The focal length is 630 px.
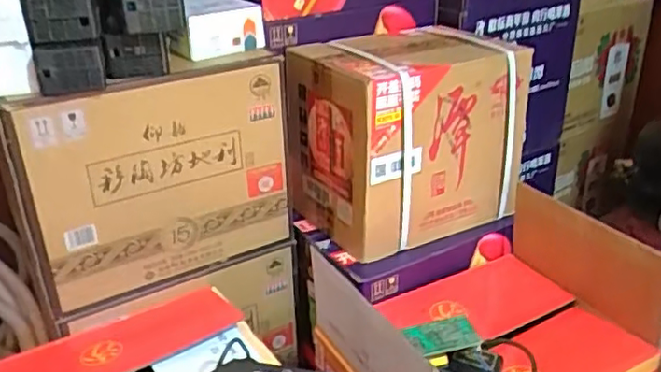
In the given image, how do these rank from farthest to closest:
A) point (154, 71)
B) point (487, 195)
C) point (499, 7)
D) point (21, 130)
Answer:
point (499, 7)
point (487, 195)
point (154, 71)
point (21, 130)

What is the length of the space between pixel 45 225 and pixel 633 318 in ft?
2.59

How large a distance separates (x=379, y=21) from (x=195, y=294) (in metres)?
0.54

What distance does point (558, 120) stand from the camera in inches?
53.07

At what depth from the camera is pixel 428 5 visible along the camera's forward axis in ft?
3.67

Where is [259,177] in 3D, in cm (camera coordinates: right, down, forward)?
(-11.0, -1.4, 97.0)

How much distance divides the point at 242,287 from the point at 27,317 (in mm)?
384

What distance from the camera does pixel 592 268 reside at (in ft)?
2.92

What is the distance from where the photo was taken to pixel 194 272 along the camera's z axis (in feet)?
3.19

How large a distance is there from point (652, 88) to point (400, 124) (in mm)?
959

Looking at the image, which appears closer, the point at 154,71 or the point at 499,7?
the point at 154,71

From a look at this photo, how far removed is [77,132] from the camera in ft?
2.65

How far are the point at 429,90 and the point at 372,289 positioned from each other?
301mm

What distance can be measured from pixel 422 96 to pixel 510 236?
31.7cm

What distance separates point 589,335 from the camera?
0.87 metres

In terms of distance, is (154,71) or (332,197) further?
(332,197)

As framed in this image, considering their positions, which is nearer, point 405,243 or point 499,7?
point 405,243

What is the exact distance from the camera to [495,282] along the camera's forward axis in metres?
0.99

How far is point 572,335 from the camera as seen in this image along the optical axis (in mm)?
879

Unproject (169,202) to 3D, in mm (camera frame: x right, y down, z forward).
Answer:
(-232, 24, 907)

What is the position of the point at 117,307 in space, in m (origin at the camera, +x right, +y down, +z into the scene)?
(-0.310, 0.177, 0.916)

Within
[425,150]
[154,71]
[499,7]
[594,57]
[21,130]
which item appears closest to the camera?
[21,130]

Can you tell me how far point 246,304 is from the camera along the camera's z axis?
1057mm
